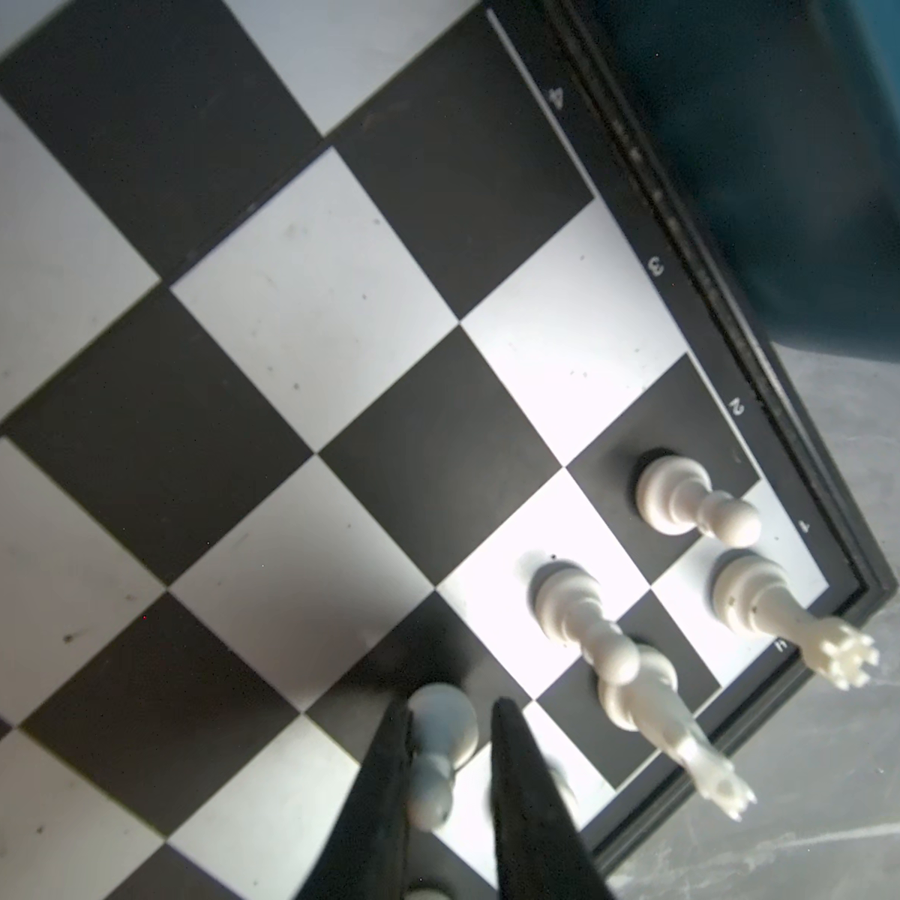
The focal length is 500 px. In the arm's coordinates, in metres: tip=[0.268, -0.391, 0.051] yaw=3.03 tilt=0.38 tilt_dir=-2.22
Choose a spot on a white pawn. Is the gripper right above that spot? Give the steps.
White pawn: pixel (679, 504)
Spot straight below the gripper: (451, 731)
Error right in the image ≈ 0.048 m
Error up in the image ≈ 0.038 m
Image right, in the arm's axes = (cos(yaw), sin(yaw)) = (cos(3.03), sin(3.03)) = (-0.994, 0.111)
Image up, in the arm's axes = (-sin(yaw), cos(yaw)) = (-0.111, -0.994)
Move = error right × image right + error up × image up = 0.048 × (-0.994, 0.111) + 0.038 × (-0.111, -0.994) = (-0.052, -0.032) m
New position = tip + move = (0.268, -0.391) + (-0.052, -0.032) = (0.216, -0.423) m
Distance to move = √((-0.052)² + (-0.032)²) = 0.061 m
Lined up (within 0.02 m)? 0.061 ≥ 0.02, so no
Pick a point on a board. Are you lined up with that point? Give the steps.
Board: pixel (249, 316)
Spot straight below the gripper: (451, 731)
Error right in the image ≈ -0.033 m
Error up in the image ≈ 0.072 m
Image right, in the arm's axes = (cos(yaw), sin(yaw)) = (cos(3.03), sin(3.03)) = (-0.994, 0.111)
Image up, in the arm's axes = (-sin(yaw), cos(yaw)) = (-0.111, -0.994)
Move = error right × image right + error up × image up = -0.033 × (-0.994, 0.111) + 0.072 × (-0.111, -0.994) = (0.025, -0.075) m
New position = tip + move = (0.268, -0.391) + (0.025, -0.075) = (0.293, -0.466) m
Distance to move = √(0.025² + (-0.075)²) = 0.079 m
Lined up (within 0.02 m)? 0.079 ≥ 0.02, so no
